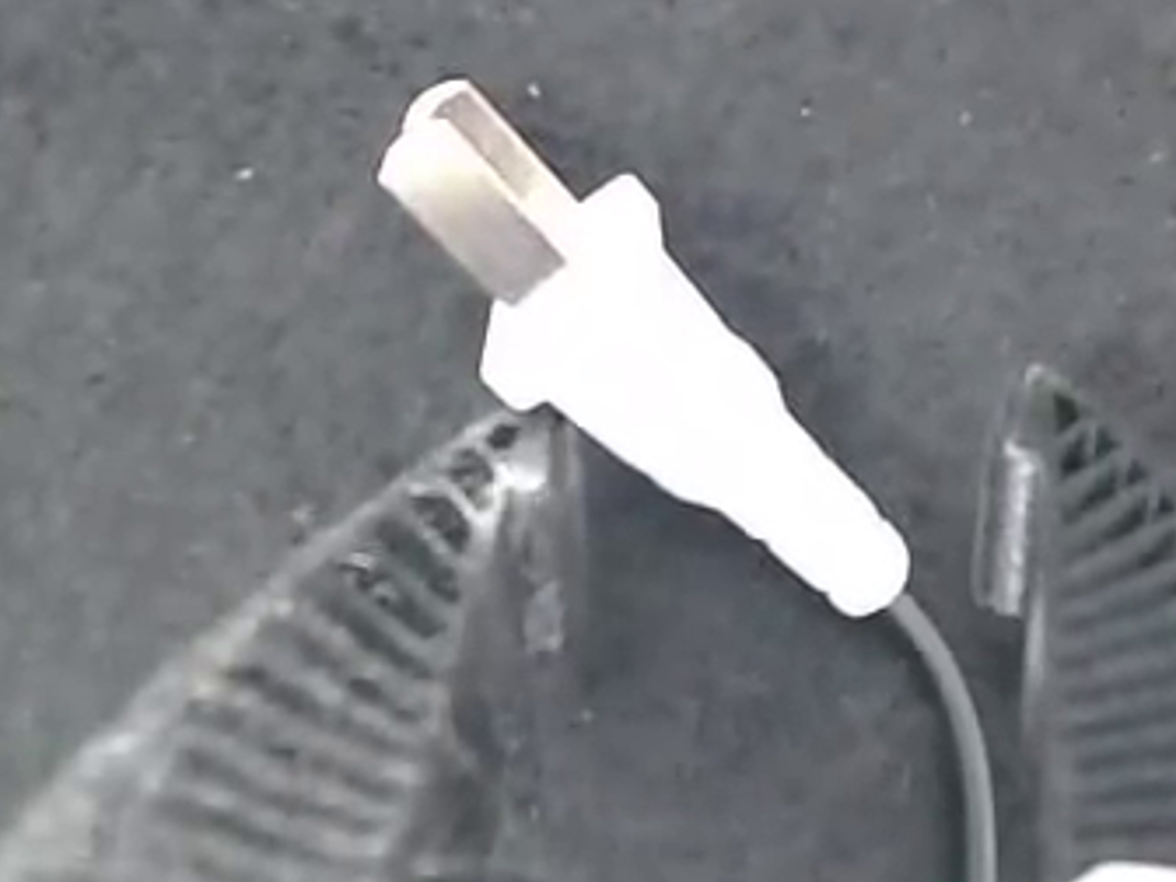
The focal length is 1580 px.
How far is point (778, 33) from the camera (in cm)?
13.1
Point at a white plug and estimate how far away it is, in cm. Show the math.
Pixel: (600, 330)
Edges: (425, 92), (747, 533)
Span in pixels = sqrt((747 - 425)^2 + (533 - 92)^2) = 546 px
Real span ≈ 4.2 cm
Depth = focal length * real span / span in pixels = 1580 * 4.2 / 546 = 12.2 cm
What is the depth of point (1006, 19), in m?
0.133
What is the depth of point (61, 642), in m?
0.127
